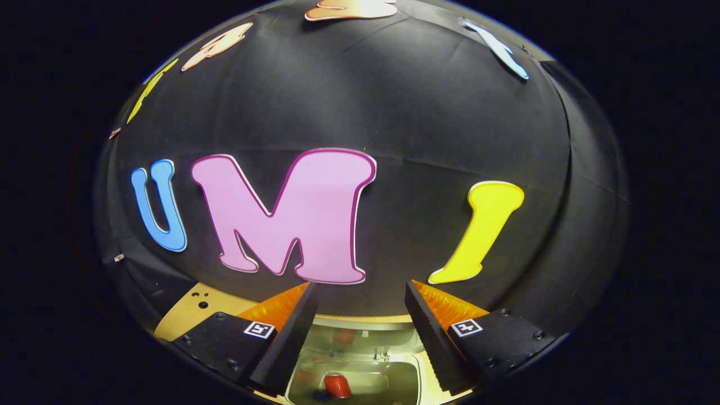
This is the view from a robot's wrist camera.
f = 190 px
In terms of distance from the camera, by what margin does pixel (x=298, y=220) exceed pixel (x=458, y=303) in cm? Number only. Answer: 18.6
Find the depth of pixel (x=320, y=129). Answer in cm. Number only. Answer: 22.3
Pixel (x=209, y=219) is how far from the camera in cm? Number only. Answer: 27.1
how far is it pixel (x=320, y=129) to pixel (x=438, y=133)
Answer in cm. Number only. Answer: 17.0
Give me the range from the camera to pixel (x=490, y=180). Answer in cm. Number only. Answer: 25.4
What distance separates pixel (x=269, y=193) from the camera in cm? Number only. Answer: 25.6
